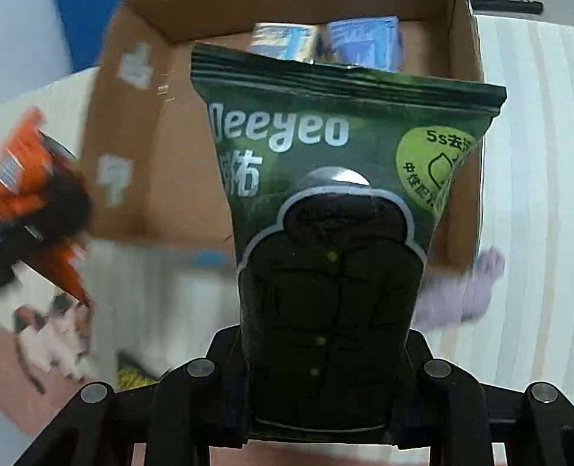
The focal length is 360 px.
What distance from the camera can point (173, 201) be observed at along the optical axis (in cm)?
35.2

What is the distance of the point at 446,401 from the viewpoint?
0.065 meters

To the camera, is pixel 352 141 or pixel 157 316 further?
pixel 157 316

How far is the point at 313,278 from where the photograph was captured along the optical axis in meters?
0.065

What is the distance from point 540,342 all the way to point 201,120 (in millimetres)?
385

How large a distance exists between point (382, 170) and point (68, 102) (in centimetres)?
54.7

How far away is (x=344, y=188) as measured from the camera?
0.060m

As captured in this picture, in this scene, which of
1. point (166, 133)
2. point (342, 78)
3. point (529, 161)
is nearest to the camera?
point (342, 78)

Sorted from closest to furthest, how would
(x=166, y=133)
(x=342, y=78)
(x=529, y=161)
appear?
1. (x=342, y=78)
2. (x=529, y=161)
3. (x=166, y=133)

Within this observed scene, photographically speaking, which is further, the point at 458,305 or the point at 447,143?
the point at 458,305

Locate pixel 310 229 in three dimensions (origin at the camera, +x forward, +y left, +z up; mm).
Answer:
(62, -4, 1)

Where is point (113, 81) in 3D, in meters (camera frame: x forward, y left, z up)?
(0.300, 0.170, 0.142)

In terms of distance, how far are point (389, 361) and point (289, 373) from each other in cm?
2.1

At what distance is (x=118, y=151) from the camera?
0.320 metres

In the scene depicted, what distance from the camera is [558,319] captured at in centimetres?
24.5

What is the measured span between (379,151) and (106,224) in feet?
1.031

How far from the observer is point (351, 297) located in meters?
0.065

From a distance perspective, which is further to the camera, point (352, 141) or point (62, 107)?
point (62, 107)

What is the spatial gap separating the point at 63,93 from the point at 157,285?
35.3 cm

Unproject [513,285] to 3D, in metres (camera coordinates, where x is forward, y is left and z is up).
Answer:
(0.262, -0.190, -0.047)

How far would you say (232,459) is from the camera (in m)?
0.319

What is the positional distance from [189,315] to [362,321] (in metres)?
0.298

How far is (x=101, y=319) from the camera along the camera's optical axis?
15.25 inches
